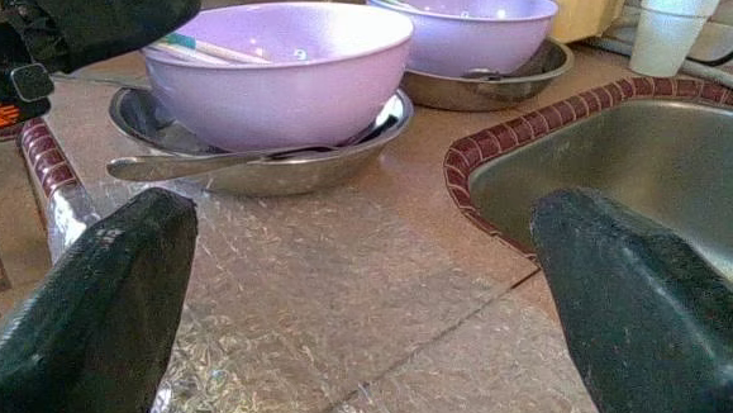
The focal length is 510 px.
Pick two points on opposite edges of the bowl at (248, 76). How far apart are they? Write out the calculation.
Actual size ≈ 11.8 cm
Edge pixels: (151, 83), (404, 67)
Apparent size = √((404 - 151)² + (83 - 67)²) = 254 px
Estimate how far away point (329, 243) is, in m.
0.22
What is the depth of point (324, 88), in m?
0.21
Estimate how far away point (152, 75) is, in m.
0.23
